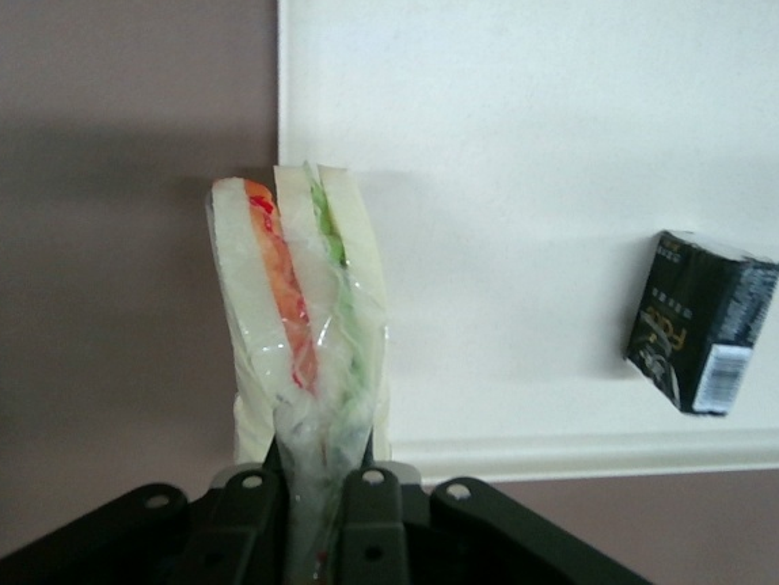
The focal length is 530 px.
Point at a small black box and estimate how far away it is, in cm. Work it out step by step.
Position in the image: (700, 321)
Edge pixels: (670, 400), (722, 247)
Span in the image = √((722 - 670)² + (400 - 247)²) = 162 px
Physical span ≈ 7.3 cm
Depth = focal length × physical span / span in the image = 530 × 7.3 / 162 = 23.9 cm
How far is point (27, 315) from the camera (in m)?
0.239
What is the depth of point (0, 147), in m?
0.218
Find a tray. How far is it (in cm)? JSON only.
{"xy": [528, 111], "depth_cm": 23.9}
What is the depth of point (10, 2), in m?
0.204
